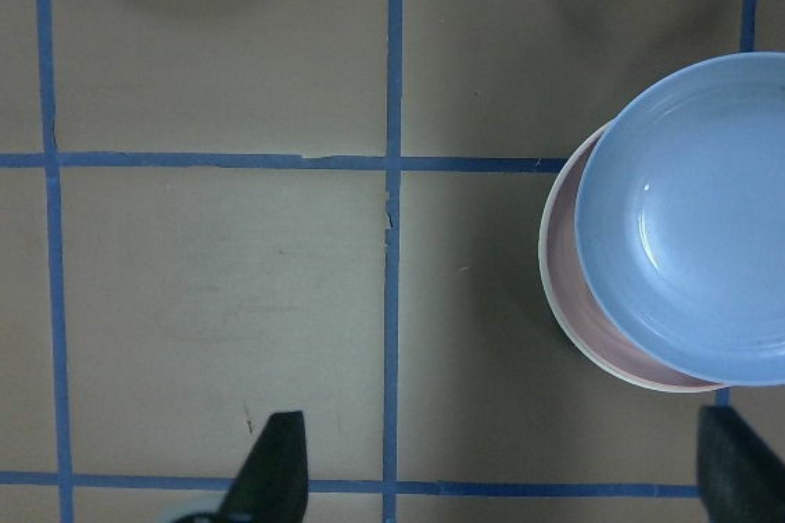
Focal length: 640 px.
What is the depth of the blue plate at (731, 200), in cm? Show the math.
True size ≈ 18.9 cm
Opposite edges: (731, 56), (731, 383)
Size in pixels = 383 - 56 = 327 px
Depth = focal length × true size / size in pixels = 640 × 18.9 / 327 = 37.0 cm
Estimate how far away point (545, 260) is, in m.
0.427
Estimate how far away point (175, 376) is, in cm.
46.5
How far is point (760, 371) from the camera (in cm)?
37.8
